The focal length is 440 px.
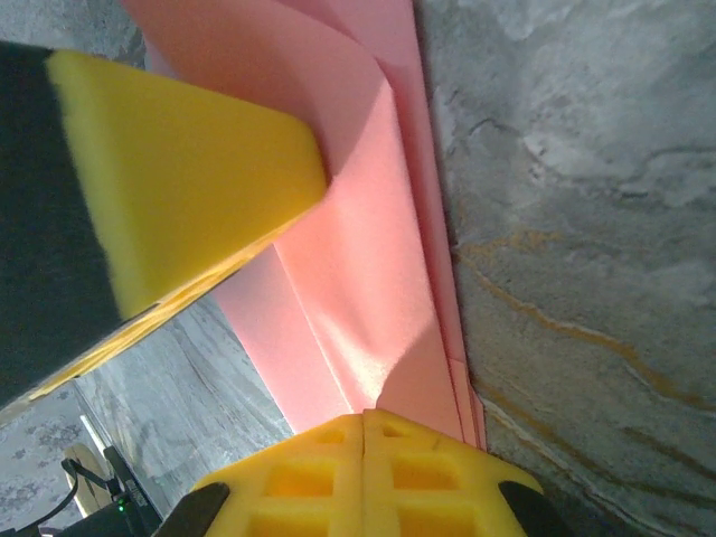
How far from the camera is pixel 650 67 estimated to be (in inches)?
1.71

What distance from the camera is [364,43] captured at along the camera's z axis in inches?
2.59

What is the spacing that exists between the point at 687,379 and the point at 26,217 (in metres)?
0.081

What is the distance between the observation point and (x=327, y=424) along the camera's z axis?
0.275ft

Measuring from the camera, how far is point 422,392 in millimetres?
78

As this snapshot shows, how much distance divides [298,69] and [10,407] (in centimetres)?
6.9

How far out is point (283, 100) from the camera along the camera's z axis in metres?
0.082

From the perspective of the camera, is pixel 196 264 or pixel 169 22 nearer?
pixel 196 264

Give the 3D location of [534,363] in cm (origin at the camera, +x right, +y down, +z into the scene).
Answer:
(2.5, 1.3, 6.2)

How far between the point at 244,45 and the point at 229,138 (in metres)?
0.033

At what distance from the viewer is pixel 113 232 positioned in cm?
5.6

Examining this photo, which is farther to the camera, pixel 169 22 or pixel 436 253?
pixel 169 22

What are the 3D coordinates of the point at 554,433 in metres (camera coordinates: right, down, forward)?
(0.028, 0.024, 0.062)

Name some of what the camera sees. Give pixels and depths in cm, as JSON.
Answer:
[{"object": "marble tabletop", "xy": [582, 224], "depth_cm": 5.2}]

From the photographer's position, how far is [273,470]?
0.229ft

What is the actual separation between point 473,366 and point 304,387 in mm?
54

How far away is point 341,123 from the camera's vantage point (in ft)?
0.238

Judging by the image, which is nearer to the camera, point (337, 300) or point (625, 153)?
point (625, 153)
